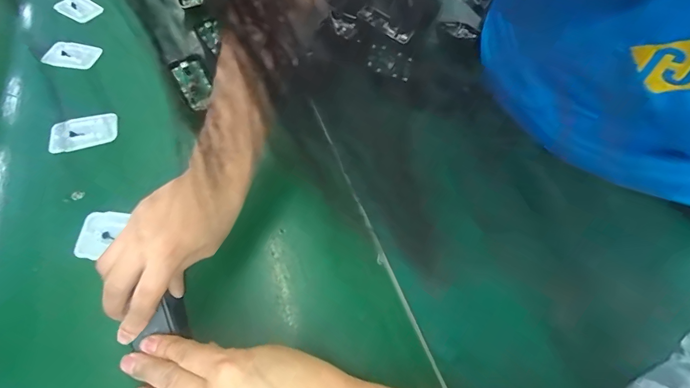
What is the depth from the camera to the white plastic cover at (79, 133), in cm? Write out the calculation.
Edges: (49, 139), (118, 127)
True size parallel to the image plane ≈ 7.7 cm
Size in pixels = √((118 - 49)² + (139 - 127)²) = 70 px
Focal length ≈ 340 px
Depth = focal length × true size / size in pixels = 340 × 7.7 / 70 = 37.4 cm
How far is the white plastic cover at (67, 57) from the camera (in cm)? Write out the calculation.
Edges: (46, 52), (98, 58)
True size parallel to the image plane ≈ 6.9 cm
Size in pixels = √((98 - 46)² + (58 - 52)²) = 52 px
Depth = focal length × true size / size in pixels = 340 × 6.9 / 52 = 45.1 cm
